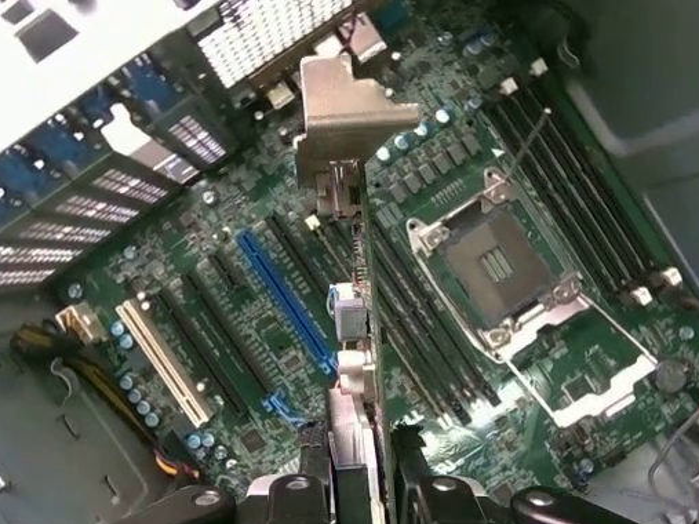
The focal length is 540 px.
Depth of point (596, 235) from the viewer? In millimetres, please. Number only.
328
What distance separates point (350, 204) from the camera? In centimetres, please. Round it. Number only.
15
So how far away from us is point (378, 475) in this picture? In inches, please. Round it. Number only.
5
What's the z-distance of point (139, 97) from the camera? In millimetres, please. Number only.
211
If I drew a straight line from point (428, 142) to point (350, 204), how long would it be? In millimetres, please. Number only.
196
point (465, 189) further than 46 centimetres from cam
no
